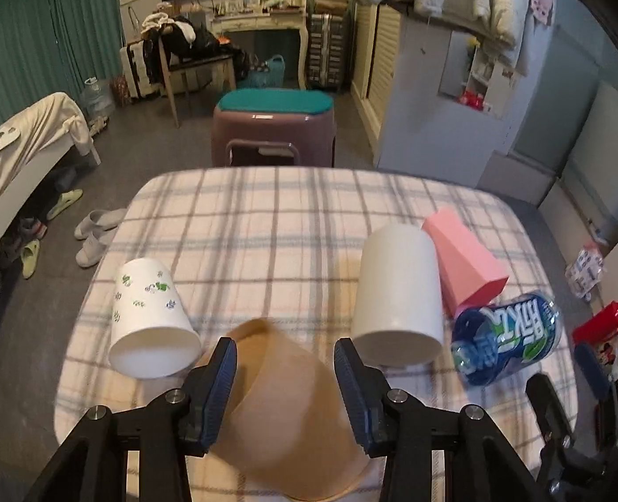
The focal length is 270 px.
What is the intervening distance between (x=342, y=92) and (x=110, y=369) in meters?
2.438

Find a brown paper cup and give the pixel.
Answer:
[289, 406]

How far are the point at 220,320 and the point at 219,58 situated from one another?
5.348 ft

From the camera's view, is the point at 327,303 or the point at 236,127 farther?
the point at 236,127

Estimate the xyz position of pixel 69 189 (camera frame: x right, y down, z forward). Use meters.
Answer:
(-1.425, -0.421, 1.137)

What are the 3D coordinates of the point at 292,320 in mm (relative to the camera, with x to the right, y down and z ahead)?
(-14, 60, 228)

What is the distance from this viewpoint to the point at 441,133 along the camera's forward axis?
42.65 inches

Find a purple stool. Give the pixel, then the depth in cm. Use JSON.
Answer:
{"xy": [274, 128], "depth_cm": 61.6}

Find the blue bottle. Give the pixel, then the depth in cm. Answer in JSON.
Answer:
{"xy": [505, 339], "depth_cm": 15.5}

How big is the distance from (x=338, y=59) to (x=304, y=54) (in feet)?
0.881

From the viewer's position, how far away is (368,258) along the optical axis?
0.703 ft

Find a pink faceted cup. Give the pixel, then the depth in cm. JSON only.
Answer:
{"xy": [463, 261], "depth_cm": 21.5}

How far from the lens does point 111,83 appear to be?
69.85 inches

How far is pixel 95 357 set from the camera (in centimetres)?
18.1

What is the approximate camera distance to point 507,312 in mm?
172

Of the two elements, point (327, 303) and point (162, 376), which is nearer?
point (162, 376)

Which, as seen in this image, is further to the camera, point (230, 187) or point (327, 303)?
point (230, 187)

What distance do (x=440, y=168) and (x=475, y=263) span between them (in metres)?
1.242

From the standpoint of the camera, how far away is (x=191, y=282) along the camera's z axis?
24.3 cm

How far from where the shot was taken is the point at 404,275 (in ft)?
0.602

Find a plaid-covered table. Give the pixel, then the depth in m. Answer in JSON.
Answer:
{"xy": [275, 225], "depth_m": 0.296}

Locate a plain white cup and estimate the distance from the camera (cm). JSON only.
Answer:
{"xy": [397, 301], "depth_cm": 17.1}

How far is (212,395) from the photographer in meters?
0.073
